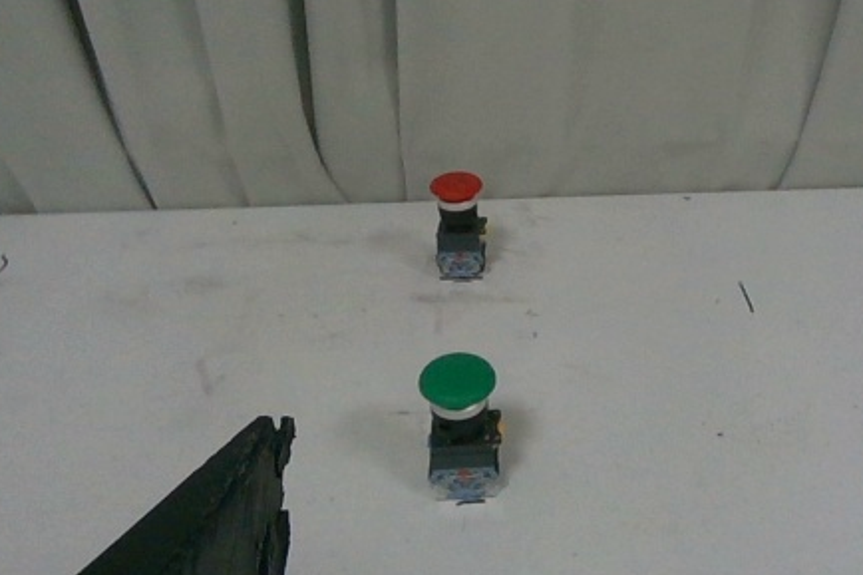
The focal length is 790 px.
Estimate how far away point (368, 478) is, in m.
0.44
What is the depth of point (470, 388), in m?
0.39
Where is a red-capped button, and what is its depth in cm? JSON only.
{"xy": [452, 188], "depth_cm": 57.6}
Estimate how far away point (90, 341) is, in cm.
55.3
